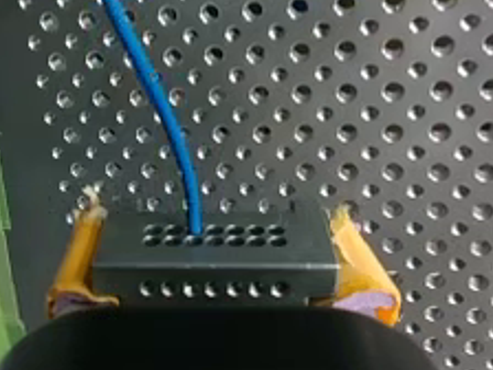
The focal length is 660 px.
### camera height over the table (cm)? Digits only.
29.2

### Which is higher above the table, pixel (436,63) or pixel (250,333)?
pixel (250,333)

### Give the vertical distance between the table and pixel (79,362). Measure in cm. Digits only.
23.6

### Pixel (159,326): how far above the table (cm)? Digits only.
22.8

